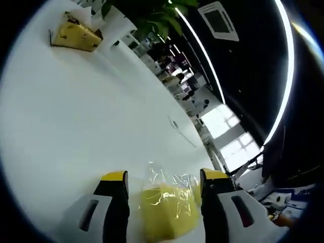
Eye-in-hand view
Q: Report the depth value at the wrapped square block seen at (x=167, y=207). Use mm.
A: Depth: 88 mm.
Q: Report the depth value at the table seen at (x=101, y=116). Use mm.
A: Depth: 137 mm.
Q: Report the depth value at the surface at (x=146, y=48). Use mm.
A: Depth: 2273 mm.
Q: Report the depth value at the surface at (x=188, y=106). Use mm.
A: Depth: 3245 mm.
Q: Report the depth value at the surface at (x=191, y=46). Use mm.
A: Depth: 4365 mm.
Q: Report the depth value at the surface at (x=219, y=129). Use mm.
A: Depth: 4959 mm.
